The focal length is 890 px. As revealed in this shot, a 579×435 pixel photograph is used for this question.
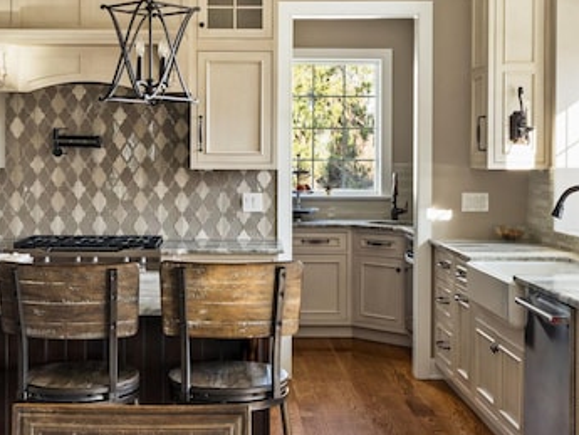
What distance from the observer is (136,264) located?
2.76m

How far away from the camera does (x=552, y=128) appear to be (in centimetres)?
509

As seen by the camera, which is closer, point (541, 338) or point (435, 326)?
point (541, 338)

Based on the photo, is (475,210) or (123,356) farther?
(475,210)

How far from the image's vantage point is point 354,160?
744 cm

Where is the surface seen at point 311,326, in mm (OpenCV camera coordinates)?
(162, 817, 6778)

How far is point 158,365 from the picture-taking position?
3.23 metres

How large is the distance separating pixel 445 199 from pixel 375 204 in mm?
1698

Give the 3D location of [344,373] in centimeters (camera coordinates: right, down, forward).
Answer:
(35, 99, 574)

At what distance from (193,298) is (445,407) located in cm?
271

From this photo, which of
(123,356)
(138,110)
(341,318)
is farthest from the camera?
(341,318)

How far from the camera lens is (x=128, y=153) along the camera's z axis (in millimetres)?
5580

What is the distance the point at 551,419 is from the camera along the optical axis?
356 cm

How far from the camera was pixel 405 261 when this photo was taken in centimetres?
642

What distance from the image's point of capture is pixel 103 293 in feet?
8.87

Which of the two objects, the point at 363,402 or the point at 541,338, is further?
the point at 363,402

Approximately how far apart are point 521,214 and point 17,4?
10.9ft

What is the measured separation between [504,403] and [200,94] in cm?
243

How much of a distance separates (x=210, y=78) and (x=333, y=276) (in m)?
2.11

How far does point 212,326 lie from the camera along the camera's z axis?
2745 mm

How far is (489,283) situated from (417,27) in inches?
77.7

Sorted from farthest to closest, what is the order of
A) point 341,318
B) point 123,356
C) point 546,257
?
point 341,318 → point 546,257 → point 123,356

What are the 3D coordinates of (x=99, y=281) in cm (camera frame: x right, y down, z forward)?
(-57, 19, 270)
